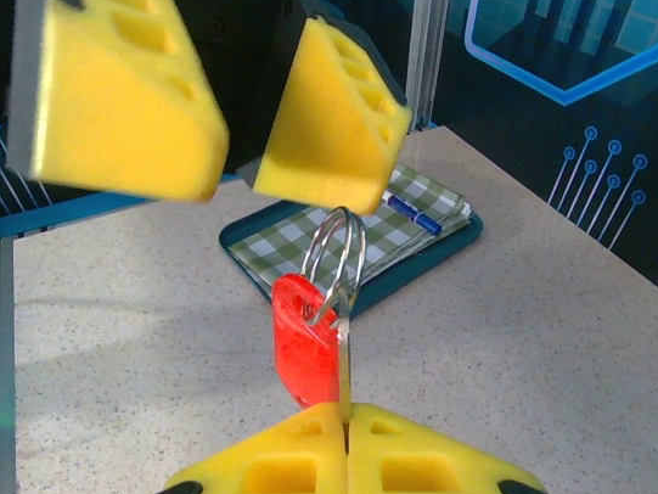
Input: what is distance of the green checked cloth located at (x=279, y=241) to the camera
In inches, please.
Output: That's 24.4 in.
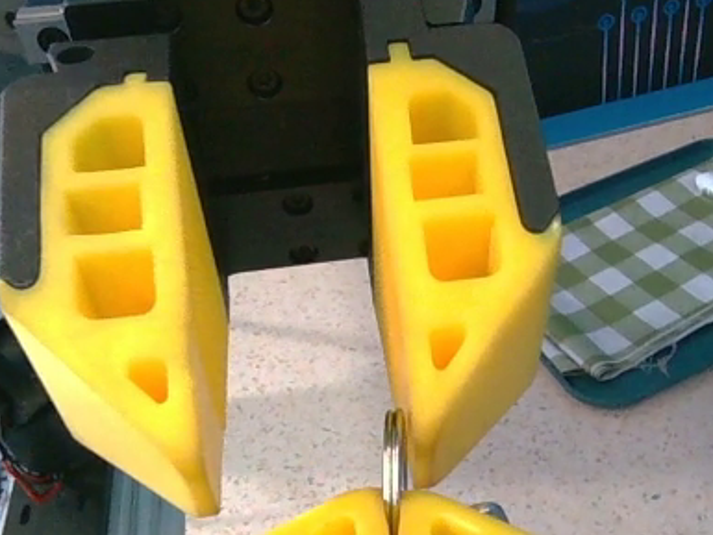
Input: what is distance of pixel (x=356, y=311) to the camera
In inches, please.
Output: That's 24.2 in.
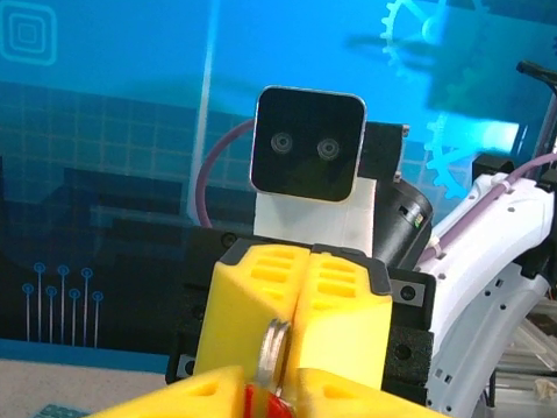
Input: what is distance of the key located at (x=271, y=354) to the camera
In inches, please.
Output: That's 3.6 in.
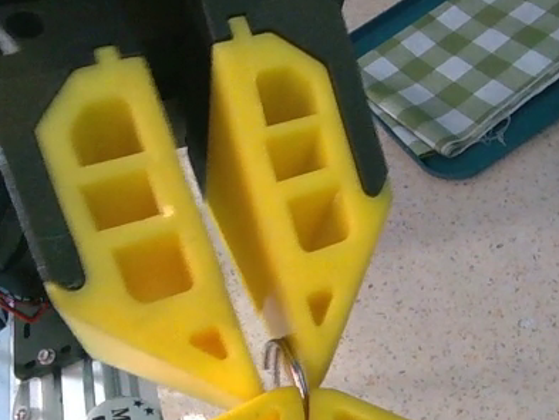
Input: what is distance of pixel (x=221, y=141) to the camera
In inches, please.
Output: That's 4.3 in.
